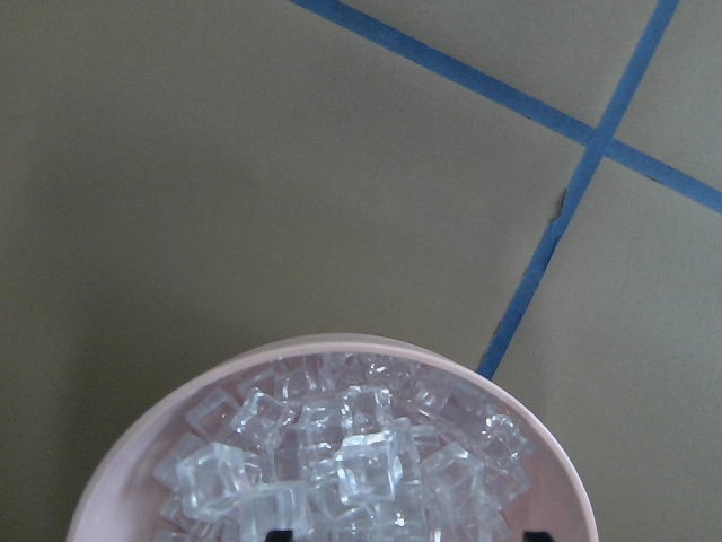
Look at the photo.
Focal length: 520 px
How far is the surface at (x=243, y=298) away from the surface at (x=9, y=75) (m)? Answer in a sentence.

It comes to 0.154 meters.

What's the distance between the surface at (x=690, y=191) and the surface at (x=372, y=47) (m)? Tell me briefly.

About 0.186 meters.

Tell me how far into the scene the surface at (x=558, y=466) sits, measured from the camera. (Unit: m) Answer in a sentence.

It's roughly 0.196 meters from the lens.

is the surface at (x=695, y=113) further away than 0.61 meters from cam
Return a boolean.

false

